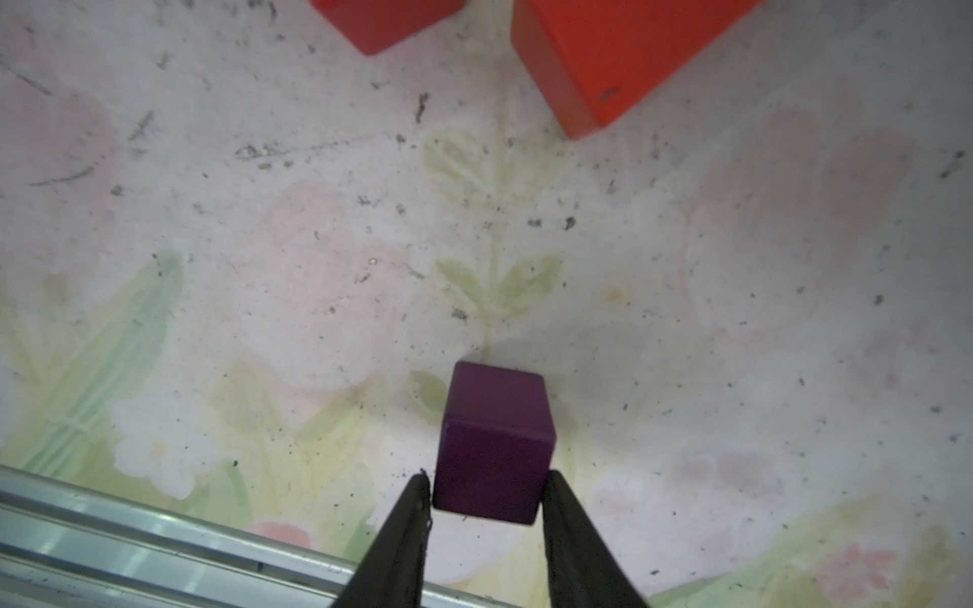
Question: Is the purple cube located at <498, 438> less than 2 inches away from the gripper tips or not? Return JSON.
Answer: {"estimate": true}

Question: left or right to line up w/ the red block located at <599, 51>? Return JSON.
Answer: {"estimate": "right"}

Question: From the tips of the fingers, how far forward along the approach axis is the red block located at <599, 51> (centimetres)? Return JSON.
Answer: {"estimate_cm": 1.1}

